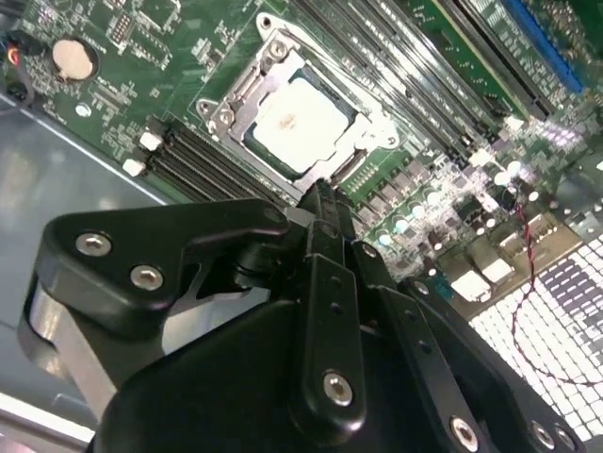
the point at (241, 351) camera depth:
69 mm
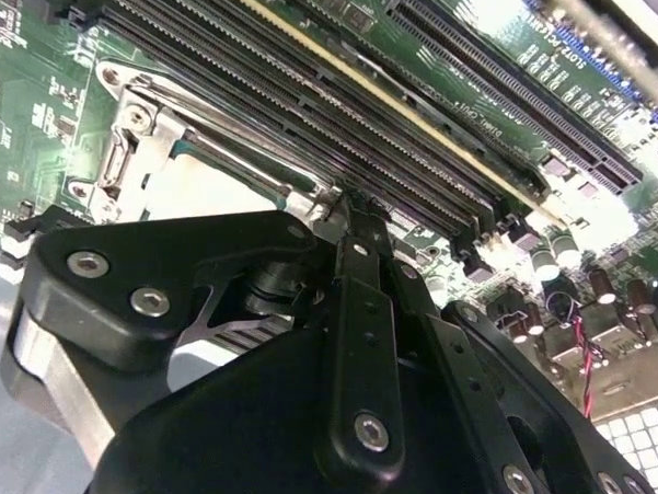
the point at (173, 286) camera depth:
76 mm
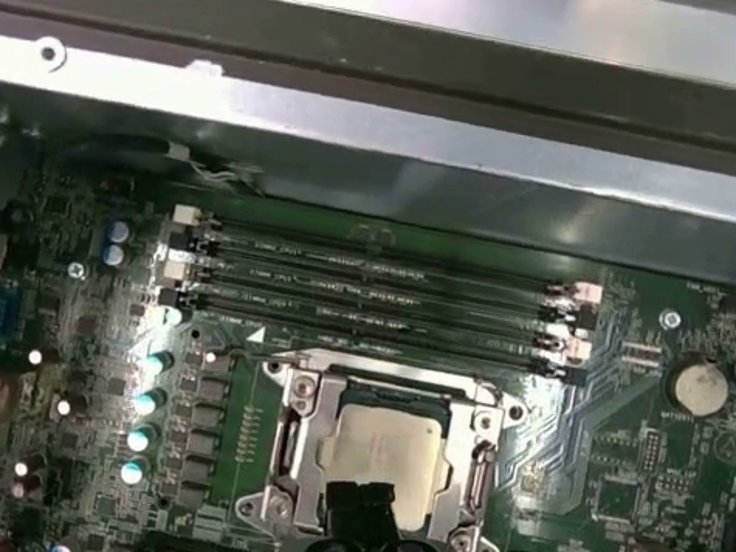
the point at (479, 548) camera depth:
237 mm
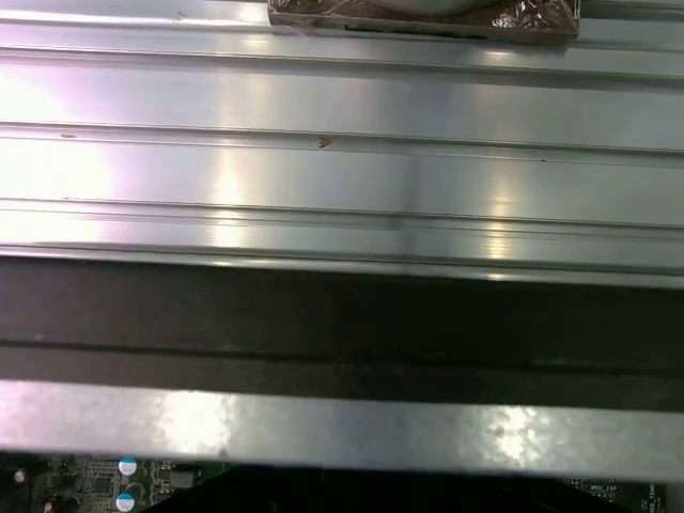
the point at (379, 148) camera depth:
224 mm
